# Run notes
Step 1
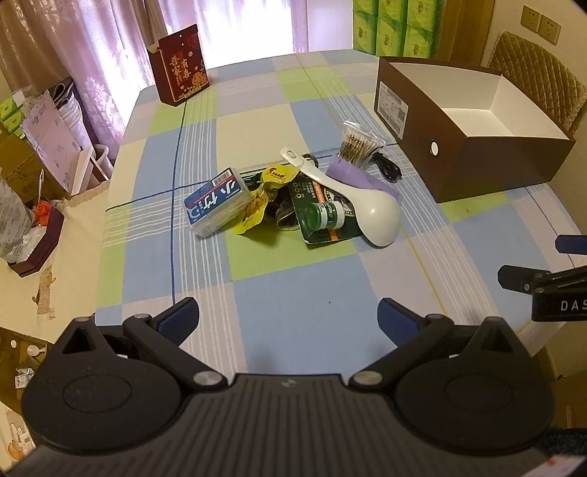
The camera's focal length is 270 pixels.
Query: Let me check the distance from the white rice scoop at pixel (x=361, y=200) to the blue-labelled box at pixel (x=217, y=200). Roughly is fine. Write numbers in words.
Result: One hundred sixty-five millimetres
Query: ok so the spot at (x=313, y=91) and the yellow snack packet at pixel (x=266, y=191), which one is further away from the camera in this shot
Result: The spot at (x=313, y=91)
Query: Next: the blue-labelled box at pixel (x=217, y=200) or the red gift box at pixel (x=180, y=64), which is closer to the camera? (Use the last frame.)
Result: The blue-labelled box
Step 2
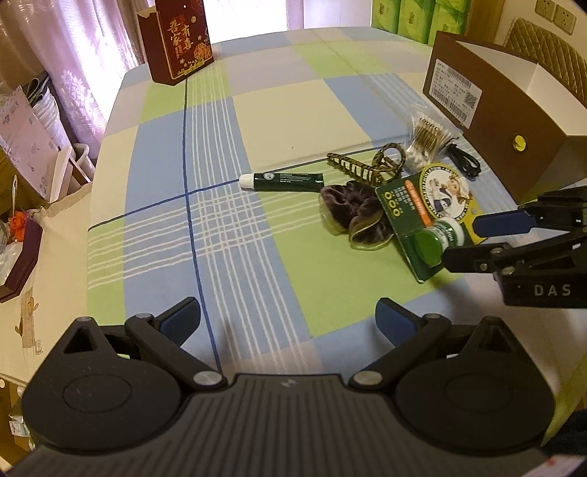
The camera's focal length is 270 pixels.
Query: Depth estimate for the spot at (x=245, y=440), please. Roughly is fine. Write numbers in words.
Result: Forty-two millimetres
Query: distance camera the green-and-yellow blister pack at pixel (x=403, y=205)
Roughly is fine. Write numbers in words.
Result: Two hundred twenty millimetres
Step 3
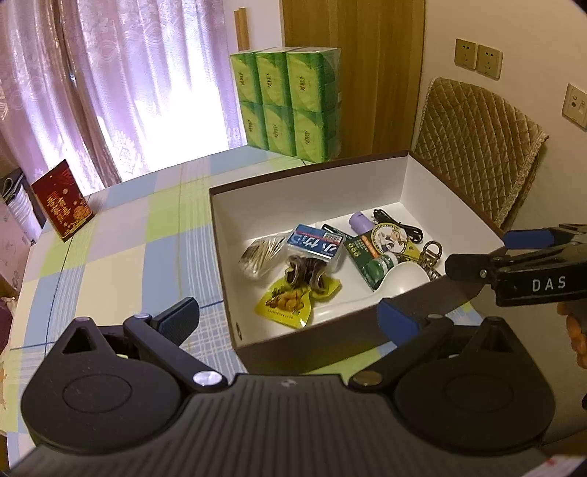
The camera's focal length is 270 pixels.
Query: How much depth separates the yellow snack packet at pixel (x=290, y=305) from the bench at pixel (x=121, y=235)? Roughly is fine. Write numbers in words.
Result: One hundred forty-nine millimetres
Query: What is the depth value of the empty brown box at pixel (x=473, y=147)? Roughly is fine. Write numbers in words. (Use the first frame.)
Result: Two hundred fifty-seven millimetres
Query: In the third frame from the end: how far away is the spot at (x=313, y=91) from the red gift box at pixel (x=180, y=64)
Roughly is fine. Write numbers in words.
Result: Two hundred eighty-eight millimetres
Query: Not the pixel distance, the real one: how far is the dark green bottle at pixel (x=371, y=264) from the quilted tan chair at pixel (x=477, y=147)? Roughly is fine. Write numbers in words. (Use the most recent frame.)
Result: Five hundred fifty-three millimetres
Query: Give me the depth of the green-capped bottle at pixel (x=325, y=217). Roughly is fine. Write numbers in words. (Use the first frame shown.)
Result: Two hundred eighty-five millimetres
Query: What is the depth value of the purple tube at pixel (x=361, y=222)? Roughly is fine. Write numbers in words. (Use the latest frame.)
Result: Four hundred twenty-seven millimetres
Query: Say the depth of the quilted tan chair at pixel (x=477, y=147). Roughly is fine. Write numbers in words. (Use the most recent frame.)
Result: Six hundred three millimetres
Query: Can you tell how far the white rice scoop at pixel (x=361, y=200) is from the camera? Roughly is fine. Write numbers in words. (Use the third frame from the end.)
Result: Three hundred eight millimetres
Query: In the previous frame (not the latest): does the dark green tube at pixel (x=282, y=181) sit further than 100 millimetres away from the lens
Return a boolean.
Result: True
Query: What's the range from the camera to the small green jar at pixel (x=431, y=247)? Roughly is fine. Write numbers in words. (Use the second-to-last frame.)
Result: One hundred ninety-one millimetres
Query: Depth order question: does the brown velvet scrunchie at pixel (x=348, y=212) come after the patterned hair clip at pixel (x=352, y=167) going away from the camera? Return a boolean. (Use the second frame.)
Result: False
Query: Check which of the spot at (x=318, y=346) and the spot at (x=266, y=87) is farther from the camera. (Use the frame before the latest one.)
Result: The spot at (x=266, y=87)
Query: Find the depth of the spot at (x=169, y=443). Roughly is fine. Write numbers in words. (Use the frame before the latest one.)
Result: Thirty-seven millimetres
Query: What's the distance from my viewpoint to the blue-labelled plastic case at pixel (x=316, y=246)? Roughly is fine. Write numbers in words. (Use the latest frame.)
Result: Three hundred ninety-one millimetres
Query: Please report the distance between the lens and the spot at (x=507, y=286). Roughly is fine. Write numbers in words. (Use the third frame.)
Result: One hundred fifteen millimetres
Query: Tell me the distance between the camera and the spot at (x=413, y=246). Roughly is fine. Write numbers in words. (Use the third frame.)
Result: Four hundred three millimetres
